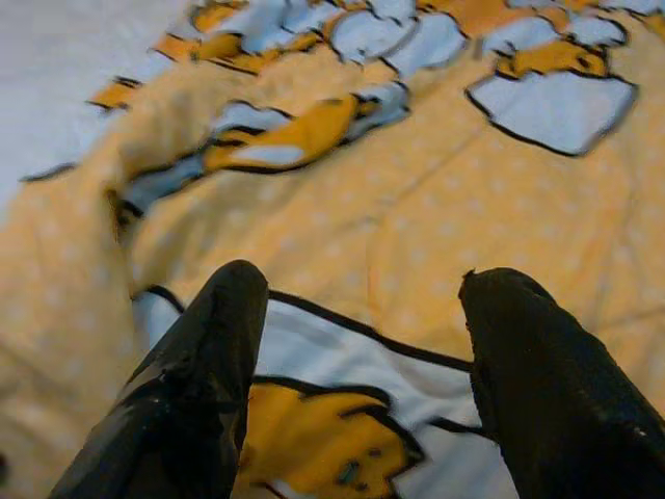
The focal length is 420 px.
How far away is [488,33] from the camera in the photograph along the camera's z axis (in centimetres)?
46.0

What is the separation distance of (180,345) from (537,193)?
0.279 meters

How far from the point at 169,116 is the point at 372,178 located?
156mm

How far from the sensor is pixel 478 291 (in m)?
0.098

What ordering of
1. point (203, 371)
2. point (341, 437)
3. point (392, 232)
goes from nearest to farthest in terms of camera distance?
point (203, 371)
point (341, 437)
point (392, 232)

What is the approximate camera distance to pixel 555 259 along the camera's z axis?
253 mm

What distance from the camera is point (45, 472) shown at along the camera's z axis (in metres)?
0.263

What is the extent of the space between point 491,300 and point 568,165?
0.261 meters

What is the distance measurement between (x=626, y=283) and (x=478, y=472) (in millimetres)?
135

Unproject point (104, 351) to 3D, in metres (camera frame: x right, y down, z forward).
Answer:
(-0.134, 0.061, 0.248)

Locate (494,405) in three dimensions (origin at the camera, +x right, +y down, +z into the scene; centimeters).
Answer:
(3.3, 3.2, 8.5)

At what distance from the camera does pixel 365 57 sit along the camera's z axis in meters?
0.453

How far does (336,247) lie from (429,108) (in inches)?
6.93

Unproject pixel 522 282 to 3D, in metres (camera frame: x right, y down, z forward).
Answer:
(0.040, 0.007, 0.090)

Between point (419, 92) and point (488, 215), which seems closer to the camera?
point (488, 215)

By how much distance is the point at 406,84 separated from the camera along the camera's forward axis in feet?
1.309

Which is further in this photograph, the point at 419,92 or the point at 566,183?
the point at 419,92

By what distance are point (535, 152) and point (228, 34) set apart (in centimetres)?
35.7

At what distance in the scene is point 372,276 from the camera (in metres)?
0.256

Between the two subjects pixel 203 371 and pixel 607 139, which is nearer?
pixel 203 371

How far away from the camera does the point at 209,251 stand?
0.282 m

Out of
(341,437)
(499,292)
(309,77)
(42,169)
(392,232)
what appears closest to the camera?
(499,292)

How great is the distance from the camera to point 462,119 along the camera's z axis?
1.157ft
